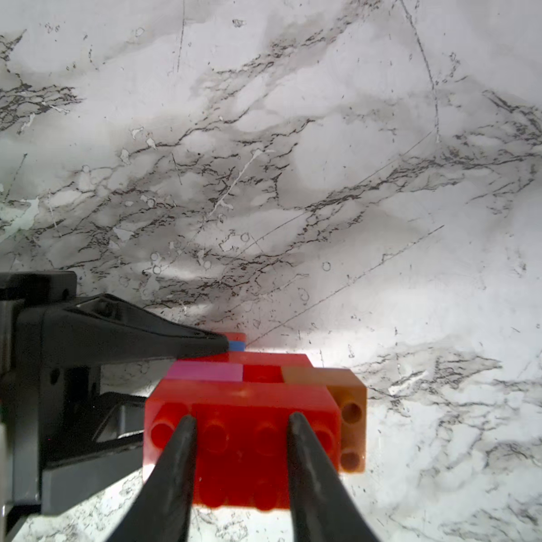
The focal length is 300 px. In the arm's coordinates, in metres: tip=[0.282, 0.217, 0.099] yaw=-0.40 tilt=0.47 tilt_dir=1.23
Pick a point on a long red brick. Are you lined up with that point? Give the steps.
Long red brick: pixel (243, 469)
Going straight down, the gripper lands at: (245, 435)
Offset right in the image: about -0.001 m
Offset up in the image: about -0.008 m
Image right, in the arm's axes = (cos(yaw), sin(yaw)) = (cos(-0.40), sin(-0.40)) = (0.921, -0.389)
Image up, in the arm's axes = (-sin(yaw), cos(yaw)) = (0.389, 0.921)
Move = offset right * image right + offset up * image up = -0.001 * (0.921, -0.389) + (-0.008) * (0.389, 0.921) = (-0.004, -0.007) m
Target = tip + move = (0.282, 0.217) + (-0.004, -0.007) = (0.278, 0.210) m
Distance to move = sqrt((-0.004)^2 + (-0.007)^2) = 0.008 m
Lined up (within 0.02 m)? 0.008 < 0.02, so yes
